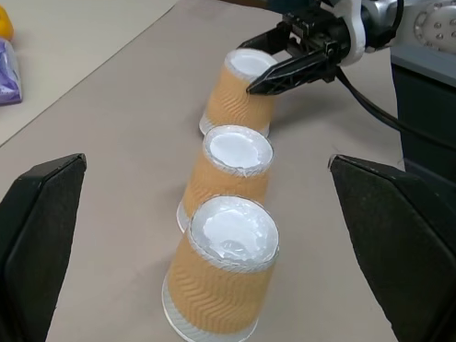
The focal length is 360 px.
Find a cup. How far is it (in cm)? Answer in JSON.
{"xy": [217, 278], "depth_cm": 19.8}
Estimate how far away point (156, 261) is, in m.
0.277
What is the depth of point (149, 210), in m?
0.313
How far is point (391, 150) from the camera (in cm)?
41.1
